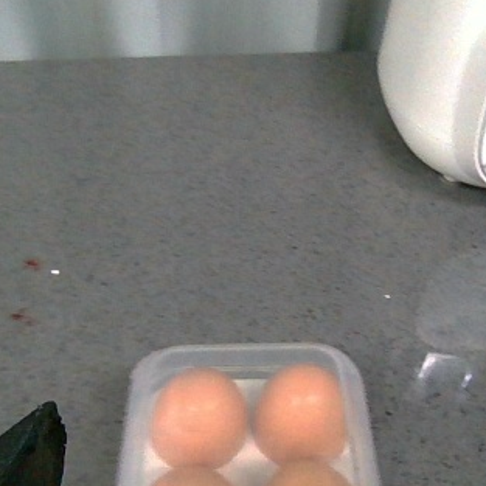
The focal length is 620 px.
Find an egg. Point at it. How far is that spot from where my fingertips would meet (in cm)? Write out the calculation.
Where the fingertips would meet: at (313, 427), depth ≈ 10.2 cm
Egg: at (201, 410), depth ≈ 24.4 cm
Forward = object depth − fingertip depth = 24.4 − 10.2 = 14.2 cm
Right of the fingertips ≈ -3.2 cm
Down from the fingertips ≈ 2.3 cm
Distance = √(forward² + right² + down²) = √(14.2² + (-3.2)² + 2.3²) = 14.7 cm
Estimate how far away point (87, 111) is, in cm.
51.6
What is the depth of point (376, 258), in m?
0.396
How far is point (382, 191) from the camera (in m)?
0.448
